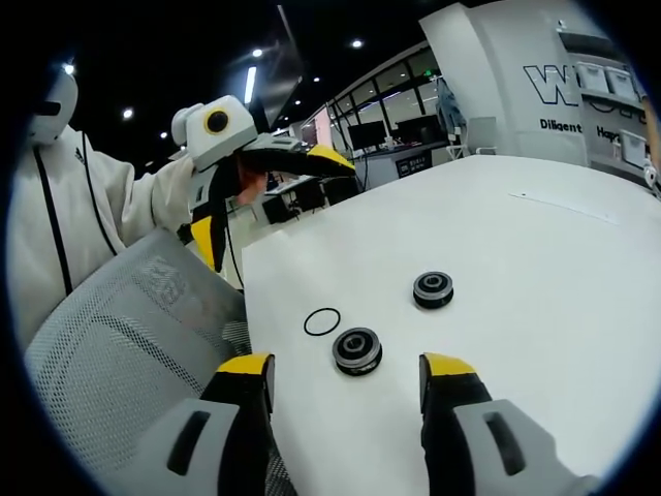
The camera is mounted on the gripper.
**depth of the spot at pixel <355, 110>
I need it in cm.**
426.8

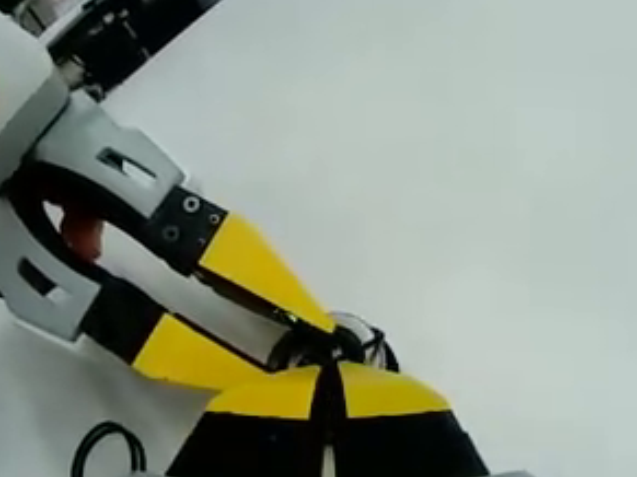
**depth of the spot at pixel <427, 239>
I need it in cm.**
17.8

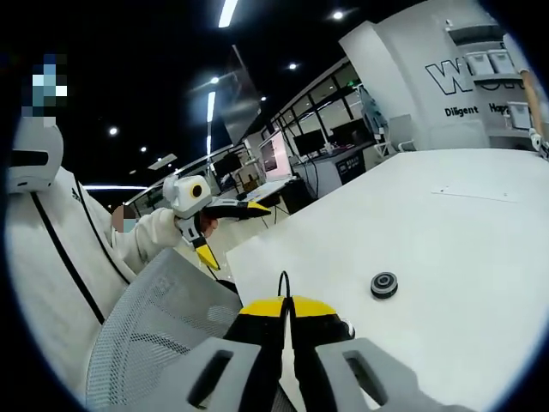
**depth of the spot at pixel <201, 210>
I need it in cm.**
33.9

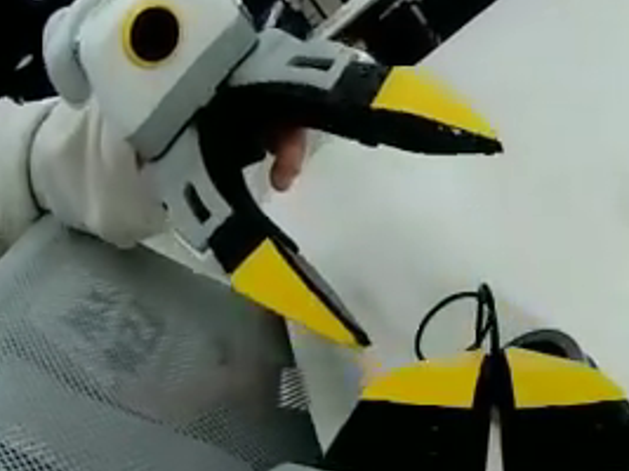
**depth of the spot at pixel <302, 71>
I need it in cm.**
19.7

